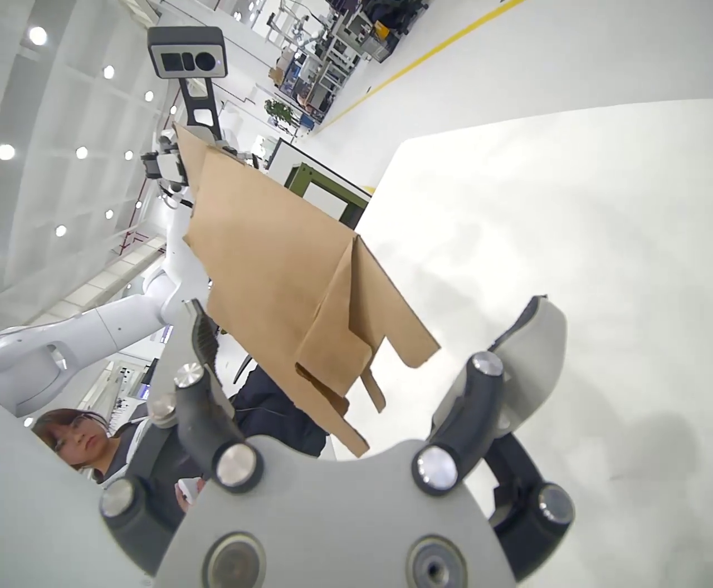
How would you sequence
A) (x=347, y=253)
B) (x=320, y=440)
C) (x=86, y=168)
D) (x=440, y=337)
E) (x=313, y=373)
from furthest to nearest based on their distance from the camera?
(x=86, y=168) → (x=320, y=440) → (x=440, y=337) → (x=313, y=373) → (x=347, y=253)

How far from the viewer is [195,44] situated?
0.737ft

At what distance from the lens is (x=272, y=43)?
480.2 centimetres

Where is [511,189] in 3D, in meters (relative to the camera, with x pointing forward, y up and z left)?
(0.334, 0.122, -0.218)

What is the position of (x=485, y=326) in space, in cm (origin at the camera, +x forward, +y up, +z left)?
(30.1, -5.3, -16.2)

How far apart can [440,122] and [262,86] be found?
197.69 inches

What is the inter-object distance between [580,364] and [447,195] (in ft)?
1.071

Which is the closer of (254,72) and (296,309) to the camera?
(296,309)

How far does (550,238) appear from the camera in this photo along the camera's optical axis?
26.8 cm

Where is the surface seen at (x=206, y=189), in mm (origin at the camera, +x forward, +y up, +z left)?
(166, 58, 88)

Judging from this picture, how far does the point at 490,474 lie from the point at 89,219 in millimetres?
7443

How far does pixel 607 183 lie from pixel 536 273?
0.108 m

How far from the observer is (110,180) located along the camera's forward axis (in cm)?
531.5

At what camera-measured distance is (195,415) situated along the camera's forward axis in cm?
6.8

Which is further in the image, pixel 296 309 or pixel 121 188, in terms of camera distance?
pixel 121 188

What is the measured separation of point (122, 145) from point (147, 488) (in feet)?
24.708

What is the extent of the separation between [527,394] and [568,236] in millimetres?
261

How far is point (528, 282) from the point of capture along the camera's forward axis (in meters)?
0.274

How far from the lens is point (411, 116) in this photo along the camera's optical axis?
2.228m

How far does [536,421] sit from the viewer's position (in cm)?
22.0

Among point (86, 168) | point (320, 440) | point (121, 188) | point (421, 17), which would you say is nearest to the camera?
point (320, 440)

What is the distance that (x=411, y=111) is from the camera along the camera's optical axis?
2.272m
